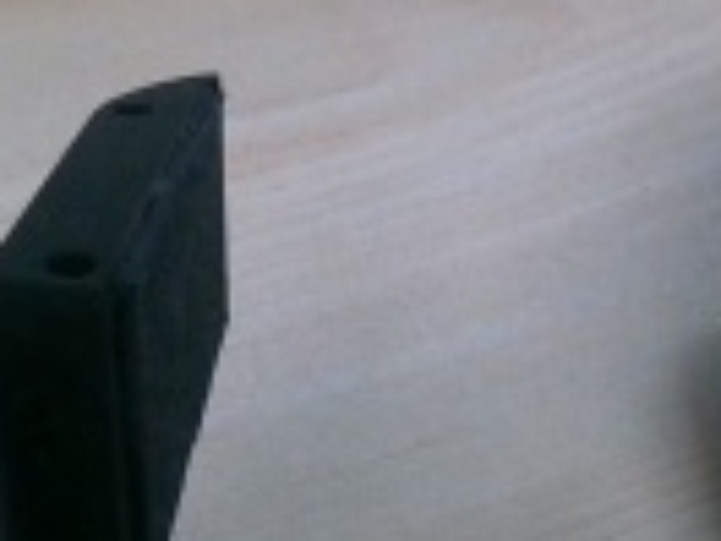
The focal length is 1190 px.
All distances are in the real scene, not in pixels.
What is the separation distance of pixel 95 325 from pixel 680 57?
13.2cm

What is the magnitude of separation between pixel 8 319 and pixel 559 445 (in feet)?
0.305

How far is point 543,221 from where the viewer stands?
17.0cm

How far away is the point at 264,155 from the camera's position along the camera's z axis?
6.81 inches

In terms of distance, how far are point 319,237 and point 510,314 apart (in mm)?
29

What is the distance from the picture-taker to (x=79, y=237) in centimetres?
8.2

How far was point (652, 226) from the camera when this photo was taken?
170 mm

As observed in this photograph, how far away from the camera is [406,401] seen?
156 millimetres

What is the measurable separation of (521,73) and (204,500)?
80 millimetres

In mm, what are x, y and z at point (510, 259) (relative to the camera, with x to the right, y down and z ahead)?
(21, -2, 166)

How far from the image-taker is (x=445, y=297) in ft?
0.536

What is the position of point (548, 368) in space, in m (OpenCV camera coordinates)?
(0.025, 0.013, 0.159)

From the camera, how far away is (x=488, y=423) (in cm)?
15.5

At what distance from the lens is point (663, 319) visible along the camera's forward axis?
0.534 feet

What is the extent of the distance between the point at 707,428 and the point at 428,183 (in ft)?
0.169

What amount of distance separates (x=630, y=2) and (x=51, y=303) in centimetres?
13.7

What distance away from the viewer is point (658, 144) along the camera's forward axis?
0.176m

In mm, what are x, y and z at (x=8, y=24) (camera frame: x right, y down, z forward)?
(-54, -38, 183)
